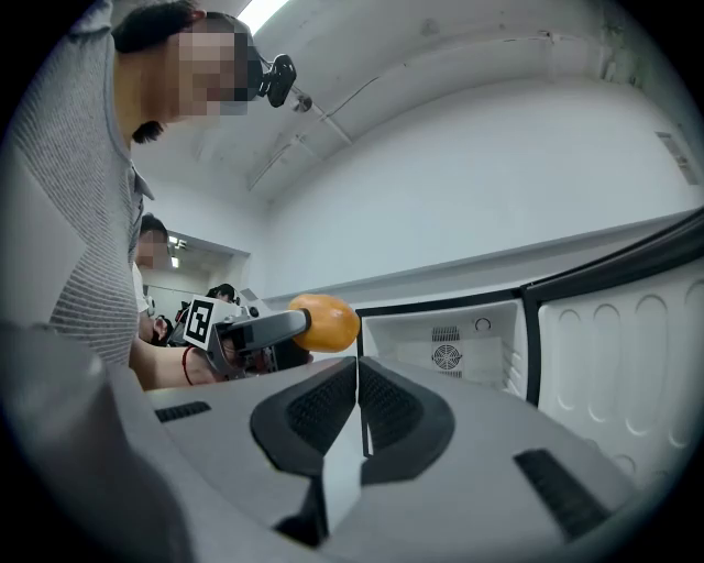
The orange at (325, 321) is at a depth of 172 mm.
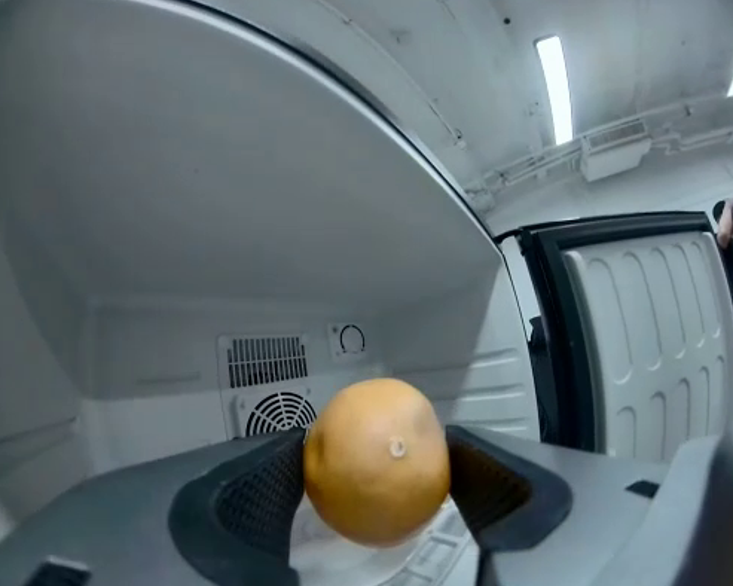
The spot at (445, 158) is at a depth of 2317 mm.
